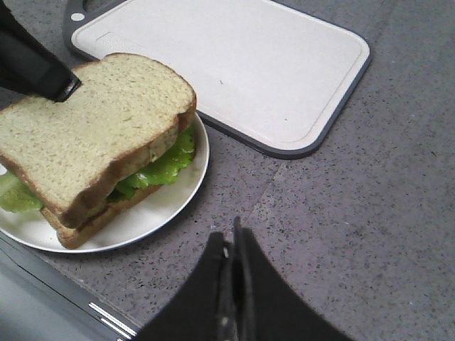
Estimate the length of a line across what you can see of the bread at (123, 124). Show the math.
Real size ≈ 14.2 cm
Edge pixels: (24, 181), (191, 86)
Size in pixels = √((191 − 24)² + (181 − 86)²) = 192 px
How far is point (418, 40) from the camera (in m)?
0.474
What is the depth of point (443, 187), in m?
0.324
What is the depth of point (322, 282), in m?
0.260
